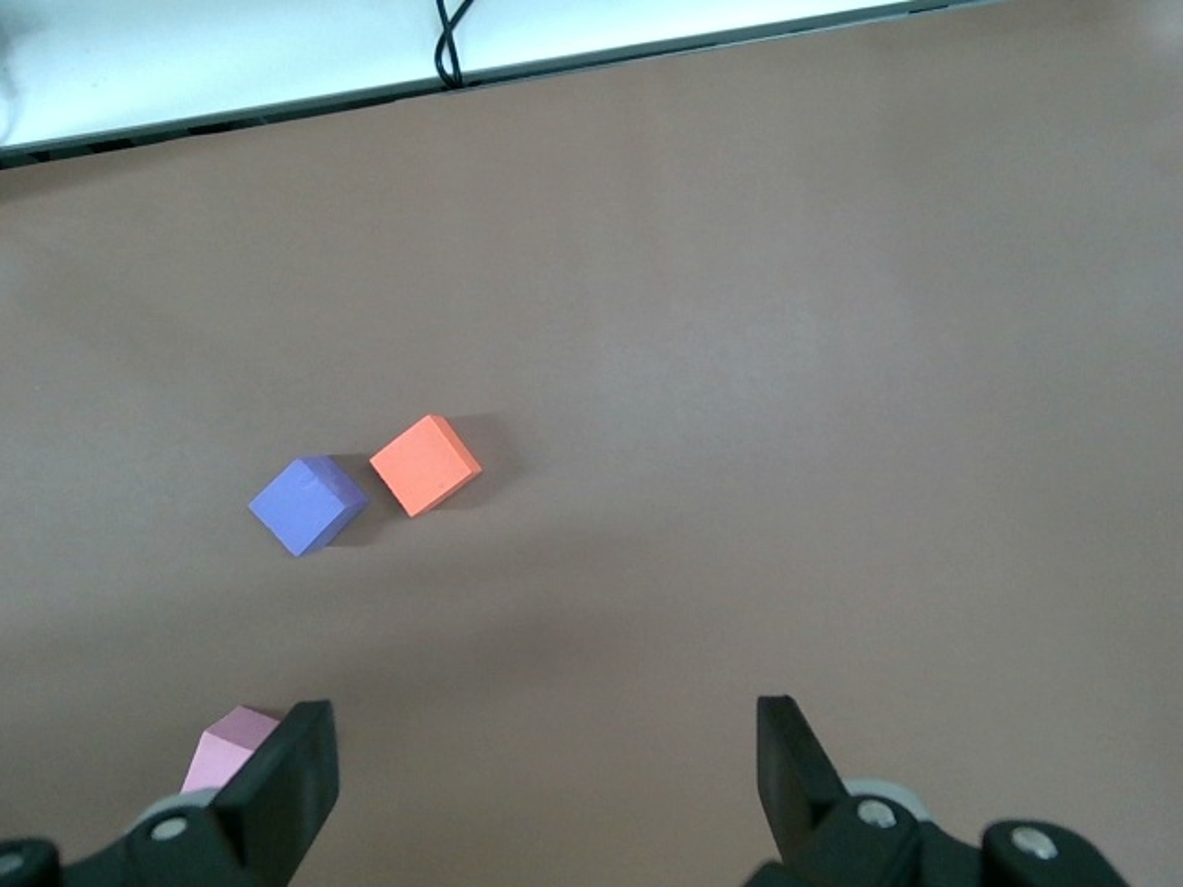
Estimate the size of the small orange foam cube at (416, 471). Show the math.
Actual span ≈ 6.8 cm
Edge pixels: (392, 489), (459, 440)
Span in pixels = sqrt((459 - 392)^2 + (489 - 440)^2) = 83 px
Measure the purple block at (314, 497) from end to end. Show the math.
Actual span ≈ 7.5 cm
Edge pixels: (276, 534), (343, 471)
Span in pixels = sqrt((343 - 276)^2 + (534 - 471)^2) = 92 px
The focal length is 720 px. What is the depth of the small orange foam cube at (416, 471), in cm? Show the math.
Distance = focal length * actual span / span in pixels = 720 * 6.8 / 83 = 59.0 cm
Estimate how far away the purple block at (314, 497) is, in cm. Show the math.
Distance = focal length * actual span / span in pixels = 720 * 7.5 / 92 = 58.7 cm
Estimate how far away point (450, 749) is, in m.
0.643
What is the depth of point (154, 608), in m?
0.648
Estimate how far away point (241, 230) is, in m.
0.645
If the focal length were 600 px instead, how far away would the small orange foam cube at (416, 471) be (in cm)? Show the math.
Distance = focal length * actual span / span in pixels = 600 * 6.8 / 83 = 49.2 cm
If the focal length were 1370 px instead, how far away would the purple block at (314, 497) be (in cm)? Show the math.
Distance = focal length * actual span / span in pixels = 1370 * 7.5 / 92 = 111.7 cm
